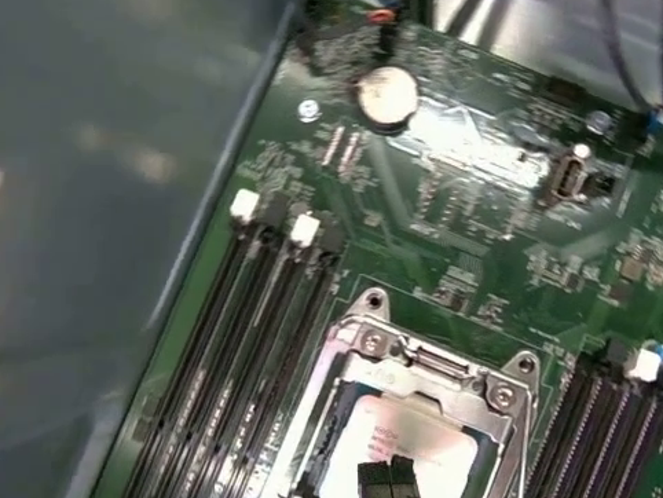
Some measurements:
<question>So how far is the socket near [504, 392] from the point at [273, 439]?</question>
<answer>I get 7.8 centimeters.</answer>
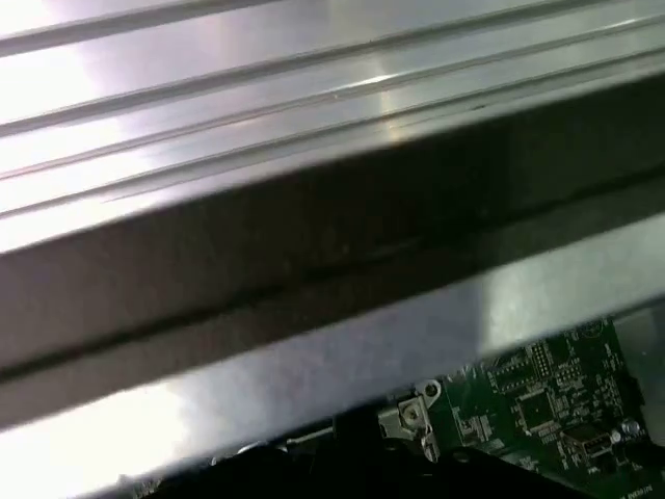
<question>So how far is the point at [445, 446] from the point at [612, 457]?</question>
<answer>I get 8.3 centimeters.</answer>
